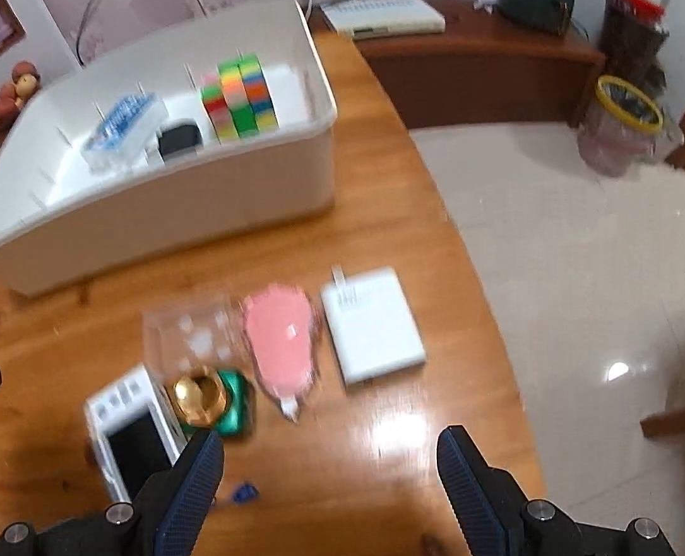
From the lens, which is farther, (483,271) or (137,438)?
(483,271)

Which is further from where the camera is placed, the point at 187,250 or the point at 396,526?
the point at 187,250

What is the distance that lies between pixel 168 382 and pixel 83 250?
0.116 metres

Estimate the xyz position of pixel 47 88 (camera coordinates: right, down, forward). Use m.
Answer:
(-0.317, -0.225, 0.300)

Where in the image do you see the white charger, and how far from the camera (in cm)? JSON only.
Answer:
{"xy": [374, 324], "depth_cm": 20.0}

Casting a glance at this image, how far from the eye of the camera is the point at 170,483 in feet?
0.256

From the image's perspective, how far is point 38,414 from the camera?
21.2cm

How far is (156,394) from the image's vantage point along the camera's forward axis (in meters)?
0.193

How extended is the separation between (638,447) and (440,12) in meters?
1.380

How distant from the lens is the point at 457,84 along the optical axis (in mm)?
1056

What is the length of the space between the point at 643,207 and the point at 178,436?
1457mm

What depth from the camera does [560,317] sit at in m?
0.882

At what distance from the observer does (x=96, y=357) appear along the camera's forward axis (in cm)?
23.1

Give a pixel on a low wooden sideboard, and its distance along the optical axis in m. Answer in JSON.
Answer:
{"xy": [464, 56], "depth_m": 0.953}

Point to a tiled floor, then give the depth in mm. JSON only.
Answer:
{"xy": [609, 238], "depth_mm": 985}

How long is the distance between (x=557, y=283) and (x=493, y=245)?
0.660 feet

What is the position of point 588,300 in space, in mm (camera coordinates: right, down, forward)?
(659, 38, 898)

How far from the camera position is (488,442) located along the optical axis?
0.618 feet

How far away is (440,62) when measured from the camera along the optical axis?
97.3cm

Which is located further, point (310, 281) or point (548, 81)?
point (548, 81)
